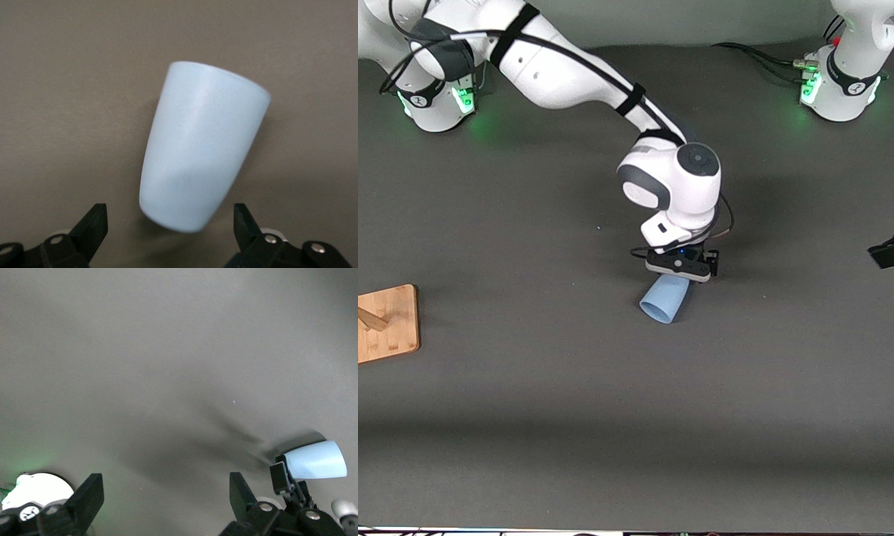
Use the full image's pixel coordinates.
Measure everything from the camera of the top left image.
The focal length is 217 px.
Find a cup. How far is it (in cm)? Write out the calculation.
Location: (201, 157)
Opposite edges: (170, 229), (223, 69)
Size in the image = √((223 - 170)² + (229 - 69)²) = 169 px
True size ≈ 10.6 cm
Depth = focal length · true size / size in the image = 217 · 10.6 / 169 = 13.6 cm
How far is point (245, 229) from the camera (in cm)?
12.1
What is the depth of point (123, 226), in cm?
18.6
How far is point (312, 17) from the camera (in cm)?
19.8
